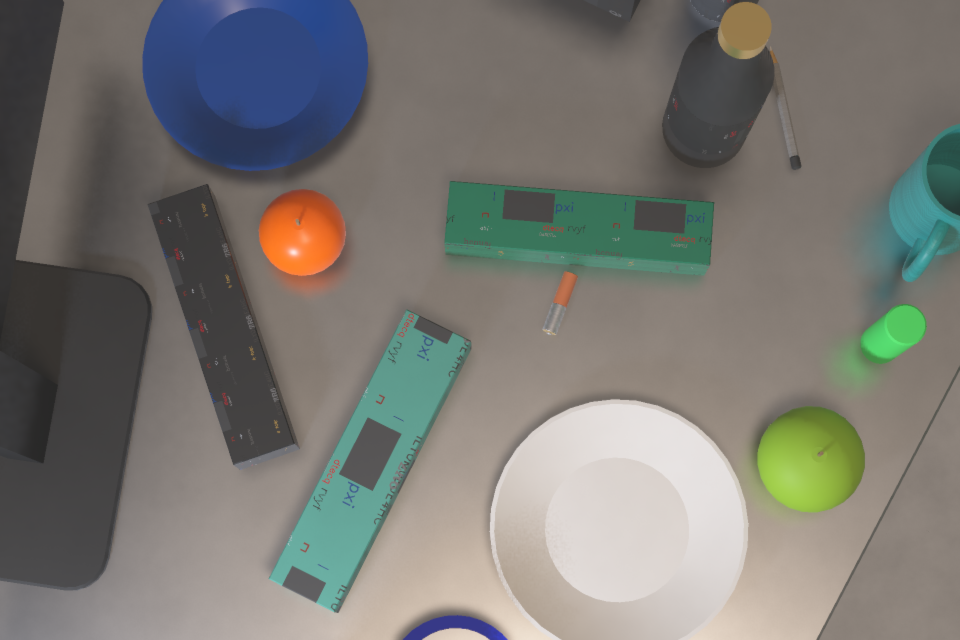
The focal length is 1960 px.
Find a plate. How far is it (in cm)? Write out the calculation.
Pixel: (619, 525)
Edge pixels: (490, 519), (747, 519)
Apparent span = 747 - 490 = 257 px
True span ~ 17.3 cm
Distance from the camera = focal length * true span / apparent span = 1960 * 17.3 / 257 = 131.9 cm
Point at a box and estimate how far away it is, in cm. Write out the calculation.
Pixel: (371, 461)
Edge pixels: (303, 596), (439, 325)
Apparent span = sqrt((439 - 303)**2 + (596 - 325)**2) = 303 px
True span ~ 20.2 cm
Distance from the camera = focal length * true span / apparent span = 1960 * 20.2 / 303 = 130.7 cm
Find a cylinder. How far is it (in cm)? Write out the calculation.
Pixel: (893, 333)
Edge pixels: (880, 318), (906, 349)
Apparent span = sqrt((906 - 880)**2 + (349 - 318)**2) = 40 px
True span ~ 2.7 cm
Distance from the camera = focal length * true span / apparent span = 1960 * 2.7 / 40 = 132.3 cm
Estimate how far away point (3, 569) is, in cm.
133.3
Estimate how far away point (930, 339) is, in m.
1.365
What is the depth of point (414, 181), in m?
1.385
